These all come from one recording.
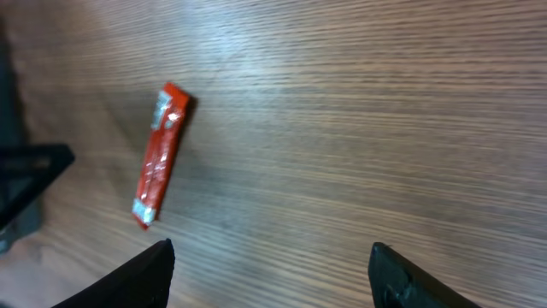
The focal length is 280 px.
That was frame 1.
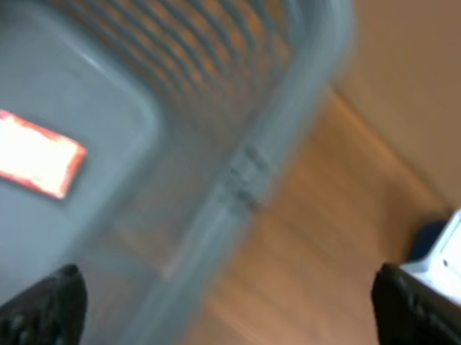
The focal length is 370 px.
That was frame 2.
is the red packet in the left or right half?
left
